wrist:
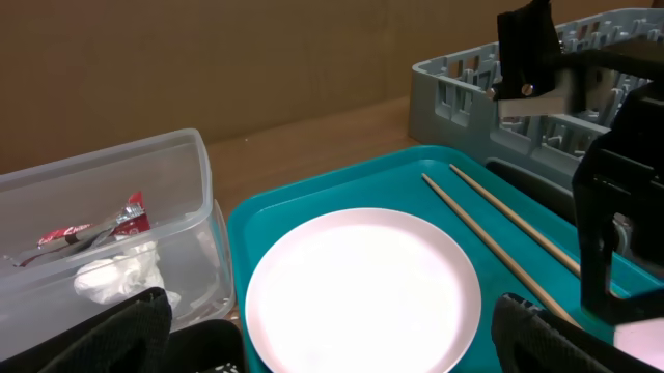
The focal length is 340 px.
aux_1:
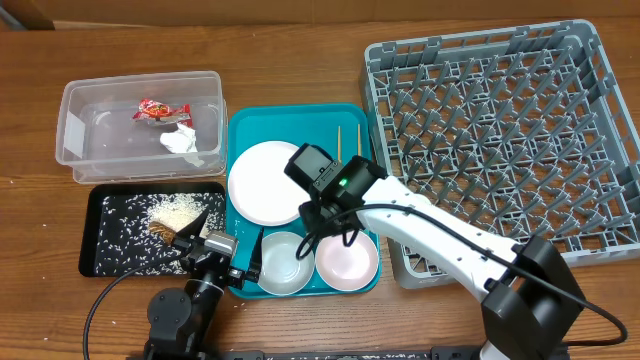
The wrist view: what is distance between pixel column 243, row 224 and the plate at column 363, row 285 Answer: 0.162 metres
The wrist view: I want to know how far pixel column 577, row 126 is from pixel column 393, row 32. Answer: 0.390 metres
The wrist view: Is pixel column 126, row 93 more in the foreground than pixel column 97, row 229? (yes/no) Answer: No
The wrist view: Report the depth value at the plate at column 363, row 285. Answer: 0.293 metres
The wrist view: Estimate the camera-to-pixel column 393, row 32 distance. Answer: 0.596 metres
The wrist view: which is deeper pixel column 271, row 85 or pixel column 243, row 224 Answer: Pixel column 271, row 85
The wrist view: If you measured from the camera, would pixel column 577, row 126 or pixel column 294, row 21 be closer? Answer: Pixel column 577, row 126
